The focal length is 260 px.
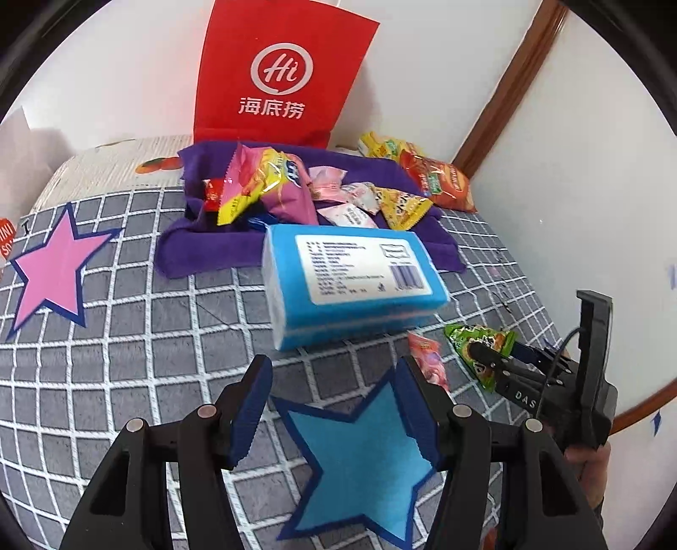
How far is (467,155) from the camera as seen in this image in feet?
1.985

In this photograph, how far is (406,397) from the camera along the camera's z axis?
0.099m

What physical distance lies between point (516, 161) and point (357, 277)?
65.6cm

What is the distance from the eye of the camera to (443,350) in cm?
25.9

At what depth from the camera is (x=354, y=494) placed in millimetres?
150

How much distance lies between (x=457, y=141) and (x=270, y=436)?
79.5 cm

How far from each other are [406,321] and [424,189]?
0.282 m

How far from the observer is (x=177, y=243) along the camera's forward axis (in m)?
0.191

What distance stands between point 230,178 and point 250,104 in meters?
0.160

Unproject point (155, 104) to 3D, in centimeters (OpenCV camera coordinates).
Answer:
(-31.0, -32.9, 27.7)

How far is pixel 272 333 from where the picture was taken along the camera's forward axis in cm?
20.8

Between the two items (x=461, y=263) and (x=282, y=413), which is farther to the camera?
(x=461, y=263)

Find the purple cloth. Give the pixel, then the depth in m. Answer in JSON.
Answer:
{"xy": [203, 245], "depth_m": 0.200}

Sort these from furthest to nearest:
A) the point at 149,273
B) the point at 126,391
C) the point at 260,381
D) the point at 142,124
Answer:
the point at 142,124 → the point at 149,273 → the point at 126,391 → the point at 260,381

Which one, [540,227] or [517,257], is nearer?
[540,227]

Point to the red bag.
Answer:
(279, 71)

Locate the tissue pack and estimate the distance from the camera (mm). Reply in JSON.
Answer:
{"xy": [350, 283], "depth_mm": 192}

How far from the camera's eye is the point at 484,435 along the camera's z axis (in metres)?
0.060

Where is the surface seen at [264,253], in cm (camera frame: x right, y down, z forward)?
(-6.1, -3.6, 22.0)

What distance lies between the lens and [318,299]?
0.576 feet
